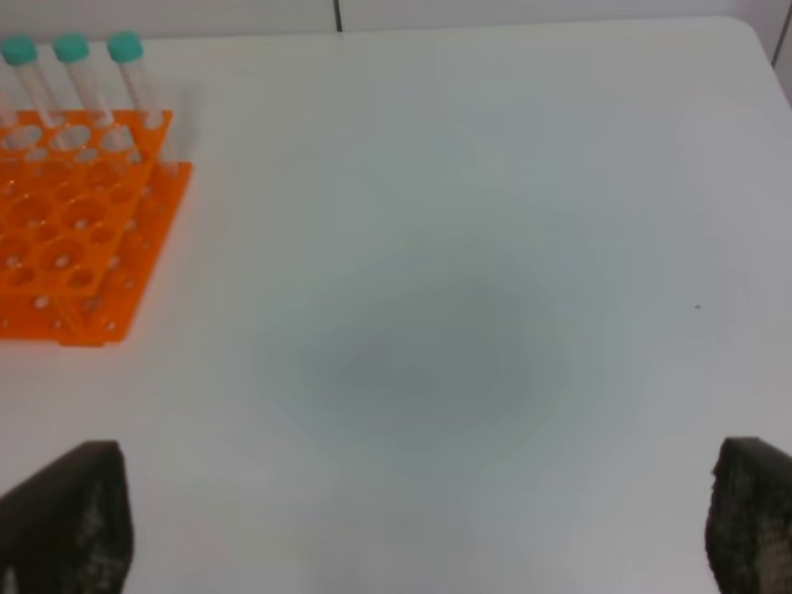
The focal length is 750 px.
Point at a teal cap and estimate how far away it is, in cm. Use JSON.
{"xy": [125, 48], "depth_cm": 46.8}
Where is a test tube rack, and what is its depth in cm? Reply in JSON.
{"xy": [89, 209], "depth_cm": 47.4}
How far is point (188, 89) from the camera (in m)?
0.631
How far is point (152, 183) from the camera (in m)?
0.522
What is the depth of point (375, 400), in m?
0.426
